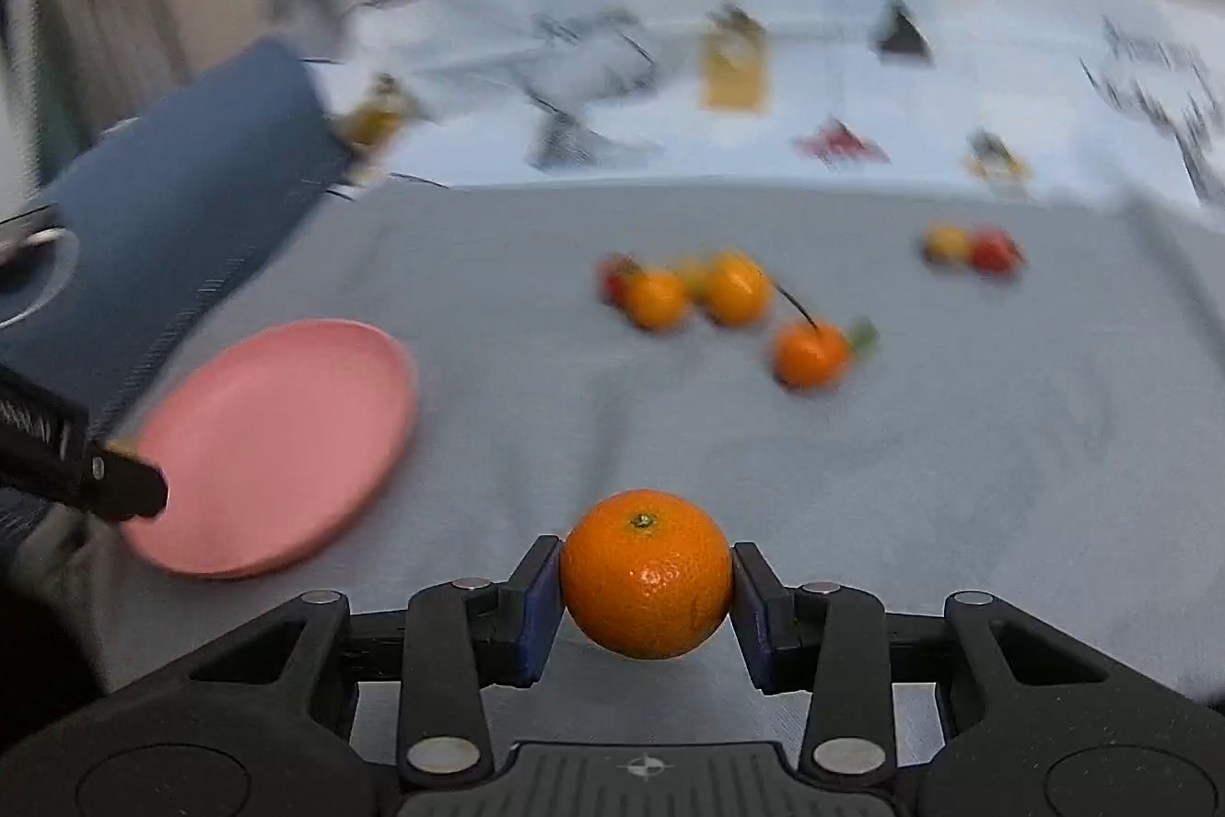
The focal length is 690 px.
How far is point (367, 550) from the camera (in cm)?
31.2
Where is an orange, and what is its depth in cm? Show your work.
Position in the image: (647, 565)
Edges: (646, 489), (646, 658)
Size in the image = 658 - 489 = 169 px
Actual size ~ 3.3 cm
Depth = focal length * actual size / size in the image = 690 * 3.3 / 169 = 13.5 cm
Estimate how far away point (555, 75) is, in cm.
64.6
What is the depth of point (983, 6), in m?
0.550
